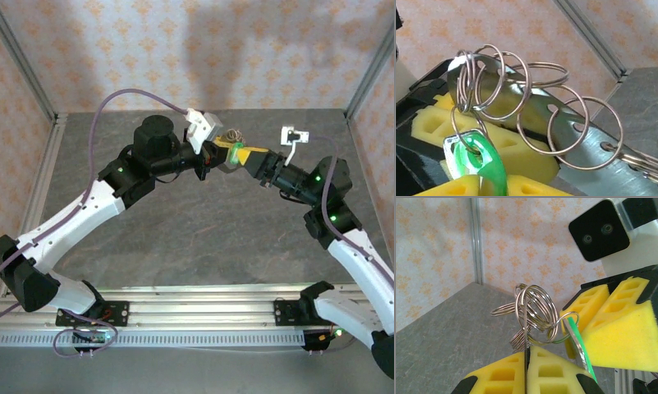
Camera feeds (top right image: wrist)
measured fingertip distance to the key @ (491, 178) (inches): 0.4
